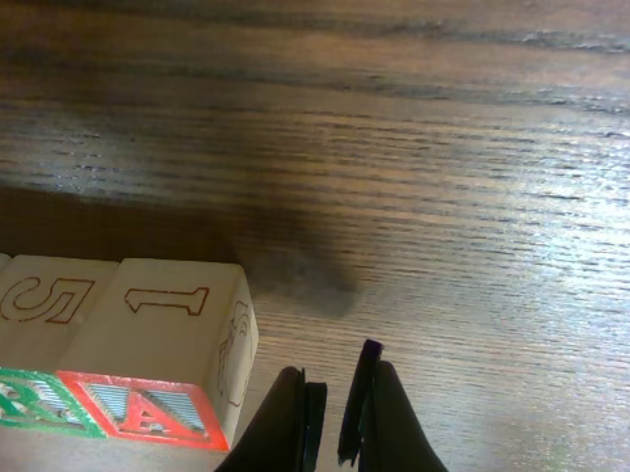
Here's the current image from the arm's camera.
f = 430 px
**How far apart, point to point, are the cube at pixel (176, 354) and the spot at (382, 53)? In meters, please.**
0.063 m

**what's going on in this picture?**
a dark gripper is over a brown wood-grain surface, with some wooden toy blocks with carved, painted designs off to the left.

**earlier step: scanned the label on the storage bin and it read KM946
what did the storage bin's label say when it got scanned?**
KM946

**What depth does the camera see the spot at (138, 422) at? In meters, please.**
0.089 m

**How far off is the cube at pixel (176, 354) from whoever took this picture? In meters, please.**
0.079 m

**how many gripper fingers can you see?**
two

